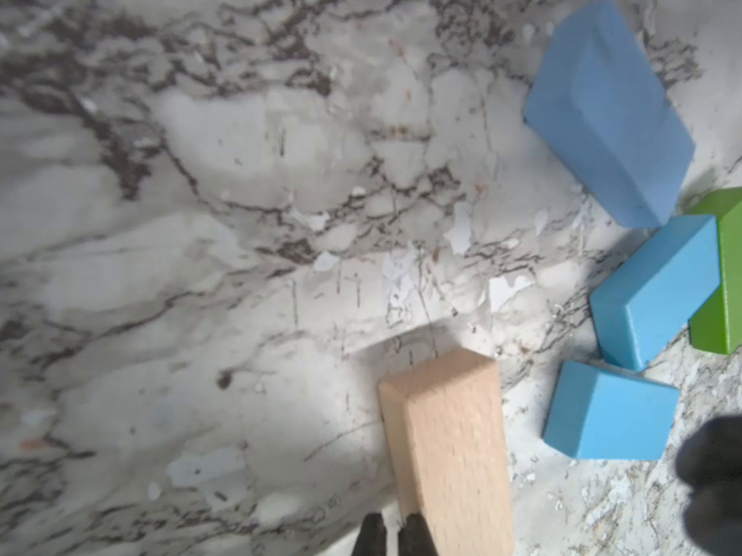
Prompt: Let me know the depth of the tan block @ (450,462). I need it in m.
Response: 0.091 m

Prompt: Quick check: width of the blue block @ (655,290) (m)?
Response: 0.032 m

Prompt: Depth reading at the green block @ (735,268) (m)?
Response: 0.152 m

Prompt: What's the physical length of the blue block @ (655,290) (m)?
Response: 0.062 m

Prompt: In the actual world, the blue block @ (655,290) is how far from the green block @ (735,268) (m)?
Response: 0.057 m

